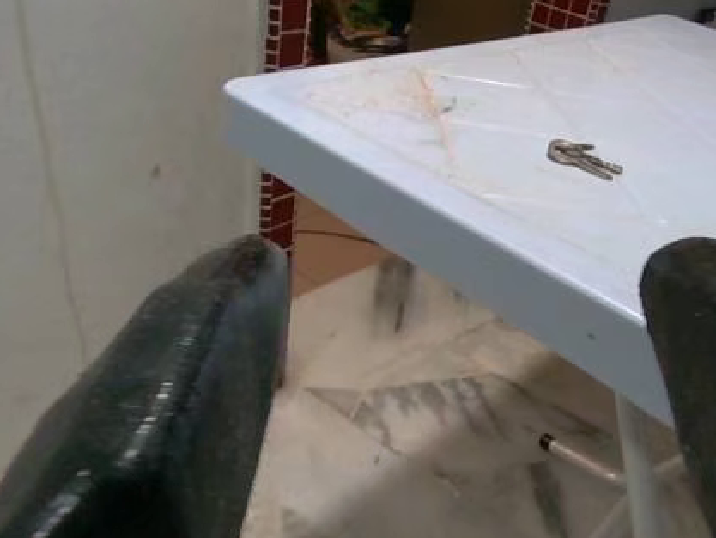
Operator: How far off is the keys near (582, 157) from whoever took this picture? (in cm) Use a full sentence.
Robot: The distance from the camera to the keys near (582, 157) is 44.6 cm.
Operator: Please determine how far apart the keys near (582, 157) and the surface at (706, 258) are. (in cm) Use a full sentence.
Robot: From the keys near (582, 157) to the surface at (706, 258) it is 38.1 cm.
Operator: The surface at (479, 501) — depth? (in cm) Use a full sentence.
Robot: From where the picture was taken, the surface at (479, 501) is about 104.7 cm away.
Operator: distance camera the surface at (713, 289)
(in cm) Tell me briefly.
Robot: The surface at (713, 289) is at a depth of 8.1 cm.
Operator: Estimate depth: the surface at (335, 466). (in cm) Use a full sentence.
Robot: The estimated depth of the surface at (335, 466) from the camera is 108.8 cm.
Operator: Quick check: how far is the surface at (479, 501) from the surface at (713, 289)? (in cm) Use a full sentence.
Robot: The actual distance between the surface at (479, 501) and the surface at (713, 289) is close to 103.7 cm.
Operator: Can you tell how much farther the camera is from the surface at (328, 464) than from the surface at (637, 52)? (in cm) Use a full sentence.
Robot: Depth-wise, the surface at (328, 464) exceeds the surface at (637, 52) by 35.5 cm.
